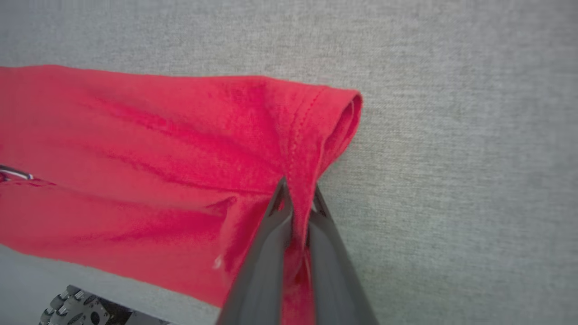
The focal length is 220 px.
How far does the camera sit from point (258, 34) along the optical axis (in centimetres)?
12.3

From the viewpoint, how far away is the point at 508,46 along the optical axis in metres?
0.097

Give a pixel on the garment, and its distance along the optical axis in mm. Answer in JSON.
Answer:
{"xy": [158, 144], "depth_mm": 129}

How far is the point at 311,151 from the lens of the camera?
0.294 ft

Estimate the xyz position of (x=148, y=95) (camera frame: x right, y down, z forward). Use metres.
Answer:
(-0.080, -0.038, 0.126)

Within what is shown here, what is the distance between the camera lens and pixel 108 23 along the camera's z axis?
0.492 feet

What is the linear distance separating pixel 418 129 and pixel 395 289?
78mm

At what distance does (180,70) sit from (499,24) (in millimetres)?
168

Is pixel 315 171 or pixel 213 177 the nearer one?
pixel 315 171

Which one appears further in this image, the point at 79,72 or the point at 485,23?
the point at 79,72

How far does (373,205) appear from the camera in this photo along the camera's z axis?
10.9 cm

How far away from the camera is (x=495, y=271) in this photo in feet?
0.317

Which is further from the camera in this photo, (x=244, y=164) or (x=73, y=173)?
(x=73, y=173)

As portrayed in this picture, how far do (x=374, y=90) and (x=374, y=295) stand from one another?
102mm

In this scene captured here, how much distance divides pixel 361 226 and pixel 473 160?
59 millimetres

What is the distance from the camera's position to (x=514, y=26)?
0.097 m

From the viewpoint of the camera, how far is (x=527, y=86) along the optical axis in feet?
0.310

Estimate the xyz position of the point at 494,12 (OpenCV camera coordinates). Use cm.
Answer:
(9.7, -7.0, 9.9)
